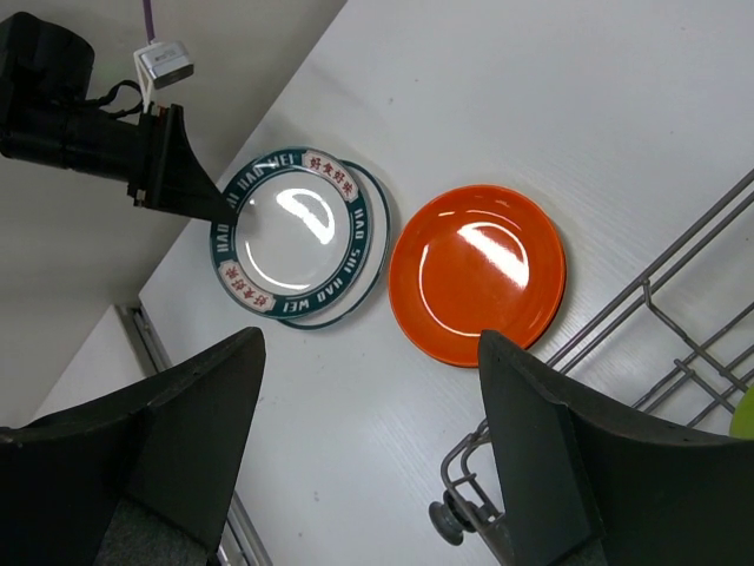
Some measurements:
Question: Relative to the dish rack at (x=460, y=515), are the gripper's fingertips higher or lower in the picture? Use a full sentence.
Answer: The gripper's fingertips are higher in the picture.

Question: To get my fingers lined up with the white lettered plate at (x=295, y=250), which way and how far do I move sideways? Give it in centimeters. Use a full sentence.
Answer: Relative to the jaws, the side-to-side position of the white lettered plate at (x=295, y=250) is 9.6 cm left.

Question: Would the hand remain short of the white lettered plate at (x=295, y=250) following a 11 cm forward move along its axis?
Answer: yes

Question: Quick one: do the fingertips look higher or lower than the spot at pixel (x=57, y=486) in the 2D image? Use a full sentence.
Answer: In the 2D image, the fingertips appear higher than the spot at pixel (x=57, y=486).

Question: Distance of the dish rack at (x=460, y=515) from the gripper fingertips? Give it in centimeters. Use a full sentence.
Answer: The separation between the fingertips and the dish rack at (x=460, y=515) measures 19.0 cm.

